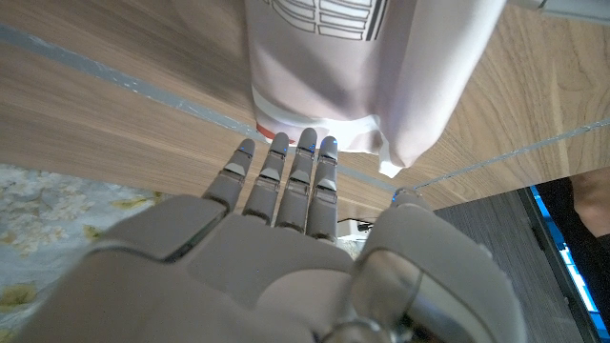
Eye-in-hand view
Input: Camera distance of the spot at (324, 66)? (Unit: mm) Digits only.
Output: 145
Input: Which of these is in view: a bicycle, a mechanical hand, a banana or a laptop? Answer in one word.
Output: Hand
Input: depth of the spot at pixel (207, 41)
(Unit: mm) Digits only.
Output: 162
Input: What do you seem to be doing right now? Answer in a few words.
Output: Reaching for a pale package
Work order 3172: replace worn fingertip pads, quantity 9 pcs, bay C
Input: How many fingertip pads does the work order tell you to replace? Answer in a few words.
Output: 9 pcs
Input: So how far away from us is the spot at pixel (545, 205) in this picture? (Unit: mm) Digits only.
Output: 1314
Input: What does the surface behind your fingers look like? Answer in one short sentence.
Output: It is a brown wood-grain surface crossed by grey strips.
